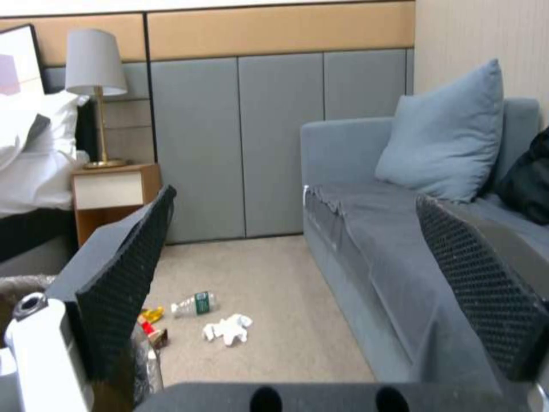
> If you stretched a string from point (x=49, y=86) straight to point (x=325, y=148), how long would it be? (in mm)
Best guess: 1628 millimeters.
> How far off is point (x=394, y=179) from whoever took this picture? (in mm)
That's 1218 millimeters.
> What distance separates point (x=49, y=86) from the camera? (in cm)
I'd estimate 162.1 centimeters.
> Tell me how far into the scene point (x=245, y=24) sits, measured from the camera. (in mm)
The depth is 1681 millimeters.
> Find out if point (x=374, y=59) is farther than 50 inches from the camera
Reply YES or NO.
YES
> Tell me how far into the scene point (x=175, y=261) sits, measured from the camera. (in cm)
Looks like 151.5 centimeters.
